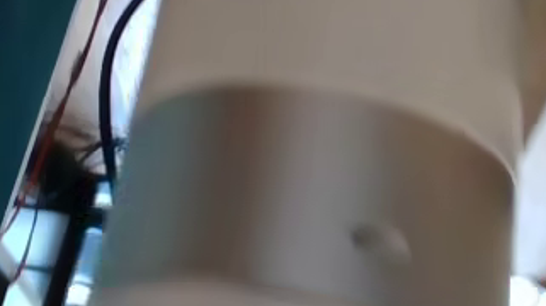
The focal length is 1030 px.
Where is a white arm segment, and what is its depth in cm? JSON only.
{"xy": [341, 118], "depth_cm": 20.2}
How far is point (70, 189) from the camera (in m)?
2.912
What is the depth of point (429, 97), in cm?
20.9
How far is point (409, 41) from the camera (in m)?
0.213
